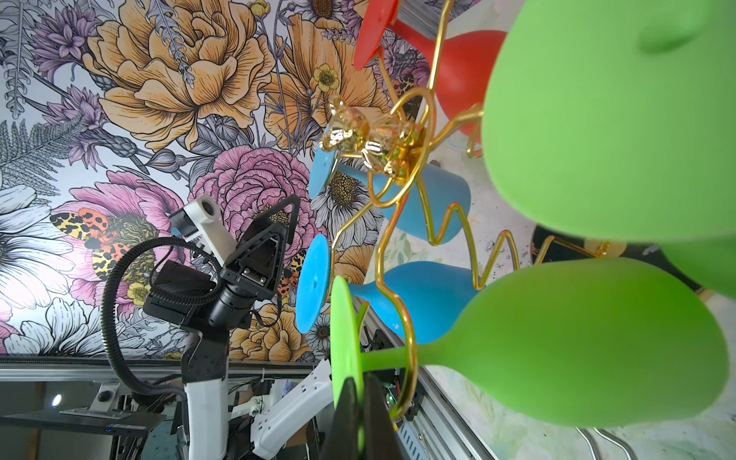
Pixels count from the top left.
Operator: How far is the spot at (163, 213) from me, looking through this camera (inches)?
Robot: 23.8 in or so.
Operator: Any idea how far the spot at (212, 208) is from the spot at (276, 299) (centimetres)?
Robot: Just about 46.9 cm.
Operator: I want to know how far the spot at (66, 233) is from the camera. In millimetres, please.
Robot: It's 551 mm away.
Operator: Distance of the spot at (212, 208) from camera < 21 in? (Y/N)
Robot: Y
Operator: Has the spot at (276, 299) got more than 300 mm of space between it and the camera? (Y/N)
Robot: Y
